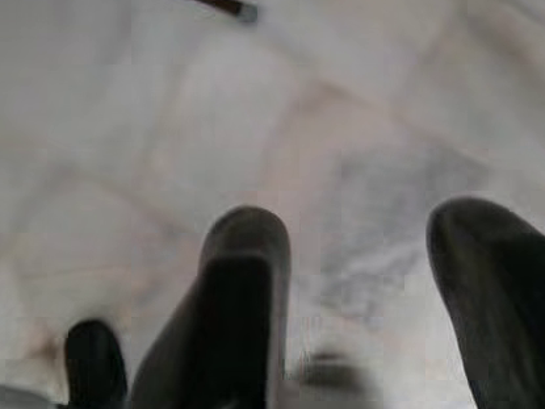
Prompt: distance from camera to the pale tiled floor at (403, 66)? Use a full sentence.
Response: The pale tiled floor at (403, 66) is at a depth of 67.9 centimeters.

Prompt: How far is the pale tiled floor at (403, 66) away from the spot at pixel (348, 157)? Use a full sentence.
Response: The estimated distance from the spot at pixel (348, 157) to the pale tiled floor at (403, 66) is 13.9 centimeters.

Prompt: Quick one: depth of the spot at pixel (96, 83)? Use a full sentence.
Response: Seen from the camera, the spot at pixel (96, 83) lies at a depth of 72.3 centimeters.

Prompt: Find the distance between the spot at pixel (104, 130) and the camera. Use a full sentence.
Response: In this image, the depth of the spot at pixel (104, 130) is roughly 70.4 centimeters.

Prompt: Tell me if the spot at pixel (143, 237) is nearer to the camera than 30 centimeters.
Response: No

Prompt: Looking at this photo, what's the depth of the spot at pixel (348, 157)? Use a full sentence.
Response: Relative to the camera, the spot at pixel (348, 157) sits at a depth of 66.9 centimeters.

